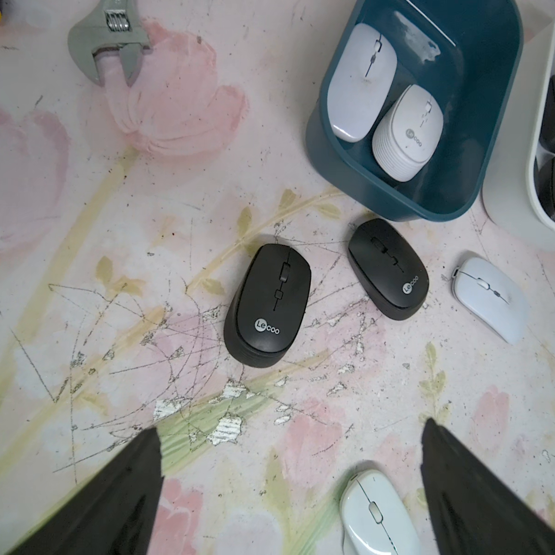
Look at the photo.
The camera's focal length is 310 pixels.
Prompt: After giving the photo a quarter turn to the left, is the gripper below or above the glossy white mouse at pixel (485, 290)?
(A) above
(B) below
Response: B

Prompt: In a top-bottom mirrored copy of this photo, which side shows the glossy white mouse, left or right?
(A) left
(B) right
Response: B

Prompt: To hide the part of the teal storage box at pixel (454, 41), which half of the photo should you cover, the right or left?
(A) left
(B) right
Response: B

